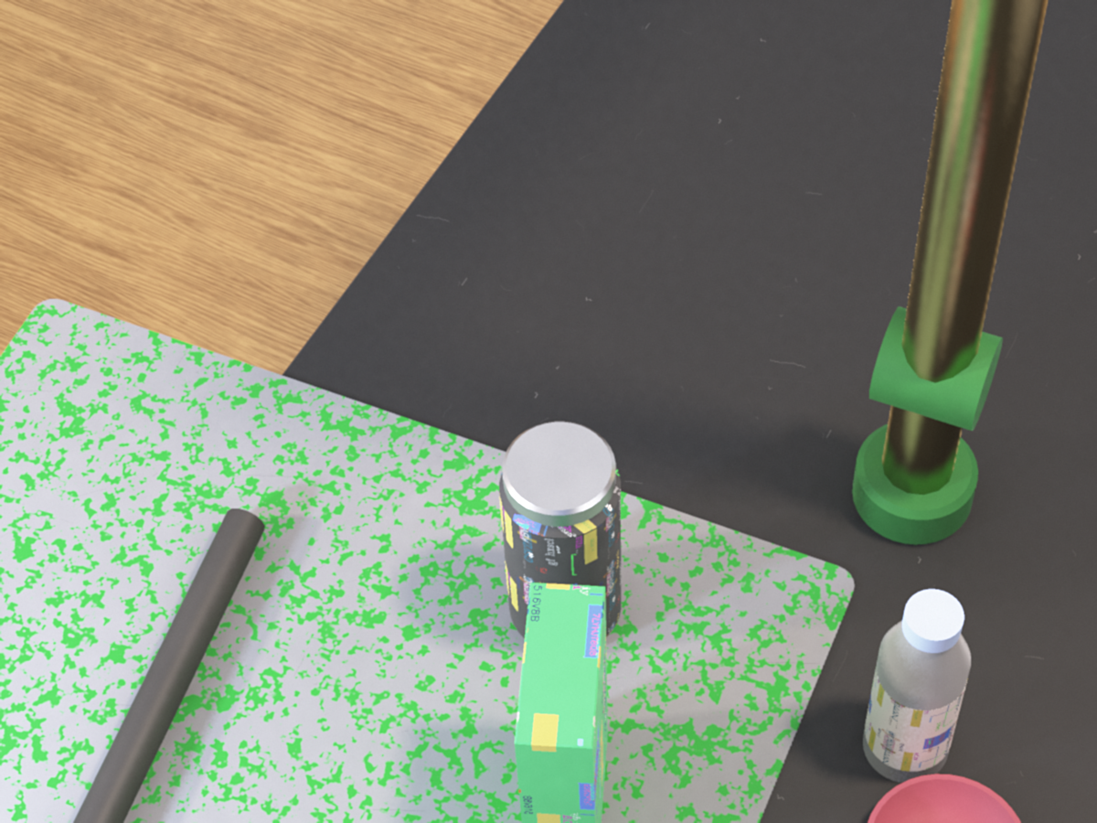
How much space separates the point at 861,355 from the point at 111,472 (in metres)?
0.47

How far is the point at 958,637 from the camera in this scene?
3.791 ft

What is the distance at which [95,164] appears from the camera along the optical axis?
261.6 cm

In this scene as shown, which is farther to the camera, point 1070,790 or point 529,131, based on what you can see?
point 529,131

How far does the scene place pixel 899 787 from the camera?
123.6 centimetres

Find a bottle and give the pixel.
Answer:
[918,689]

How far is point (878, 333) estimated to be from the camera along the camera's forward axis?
4.718 ft

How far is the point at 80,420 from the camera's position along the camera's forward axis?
141.4 centimetres

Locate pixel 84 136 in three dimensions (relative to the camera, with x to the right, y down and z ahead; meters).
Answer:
(-0.543, -0.321, 2.641)

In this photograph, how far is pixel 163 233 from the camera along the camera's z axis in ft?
8.38

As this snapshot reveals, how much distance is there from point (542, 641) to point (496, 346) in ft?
1.16

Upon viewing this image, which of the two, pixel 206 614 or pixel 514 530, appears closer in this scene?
pixel 514 530

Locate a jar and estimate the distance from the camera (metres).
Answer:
(560, 515), 1.185 metres

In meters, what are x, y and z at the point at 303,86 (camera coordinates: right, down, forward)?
(-0.290, -0.386, 2.678)

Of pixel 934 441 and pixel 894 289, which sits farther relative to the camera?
pixel 894 289

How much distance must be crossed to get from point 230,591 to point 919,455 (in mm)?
407

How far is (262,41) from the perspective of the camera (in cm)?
272.2

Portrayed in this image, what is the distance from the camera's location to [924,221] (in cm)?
113.5

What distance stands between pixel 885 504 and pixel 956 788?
177 mm
